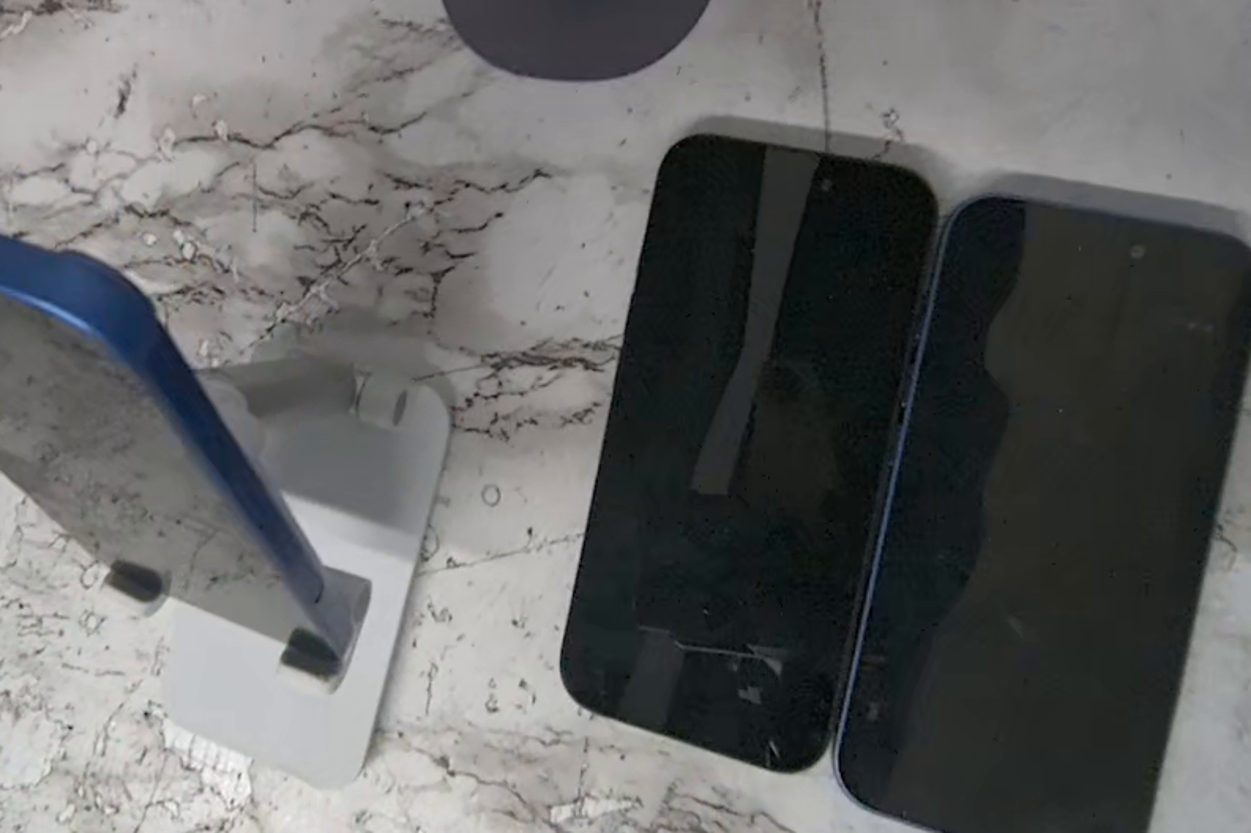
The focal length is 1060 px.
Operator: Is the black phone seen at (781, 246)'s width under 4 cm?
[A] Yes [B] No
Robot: [B]
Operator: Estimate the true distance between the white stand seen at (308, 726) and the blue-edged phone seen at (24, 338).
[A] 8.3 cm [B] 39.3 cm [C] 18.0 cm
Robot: [C]
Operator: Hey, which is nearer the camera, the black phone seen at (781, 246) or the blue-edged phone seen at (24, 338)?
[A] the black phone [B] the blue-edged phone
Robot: [B]
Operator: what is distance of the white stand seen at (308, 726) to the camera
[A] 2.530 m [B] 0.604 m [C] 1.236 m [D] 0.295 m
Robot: [D]
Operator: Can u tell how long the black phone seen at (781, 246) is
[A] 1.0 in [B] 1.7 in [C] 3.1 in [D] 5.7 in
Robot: [D]
